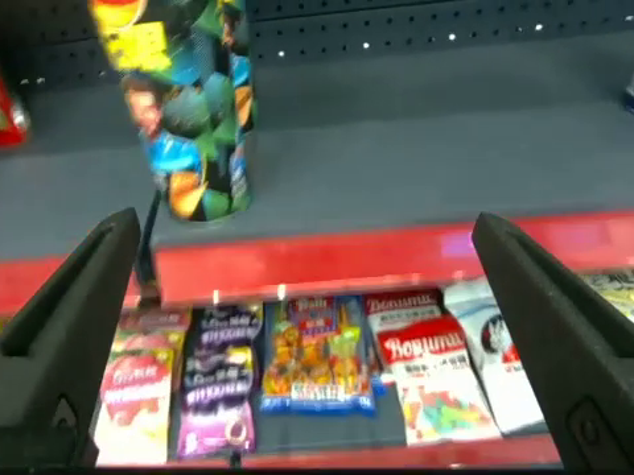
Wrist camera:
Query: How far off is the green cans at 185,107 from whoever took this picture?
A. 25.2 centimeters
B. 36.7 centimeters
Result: A
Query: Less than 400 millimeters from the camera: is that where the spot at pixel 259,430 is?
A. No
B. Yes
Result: A
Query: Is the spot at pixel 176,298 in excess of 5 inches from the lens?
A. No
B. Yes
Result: B
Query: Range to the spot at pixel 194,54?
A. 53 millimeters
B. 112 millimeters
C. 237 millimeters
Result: C
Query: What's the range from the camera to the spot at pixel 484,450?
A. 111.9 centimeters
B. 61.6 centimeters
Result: B
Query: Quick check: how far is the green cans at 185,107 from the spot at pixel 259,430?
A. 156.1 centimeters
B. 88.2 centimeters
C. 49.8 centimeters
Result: C
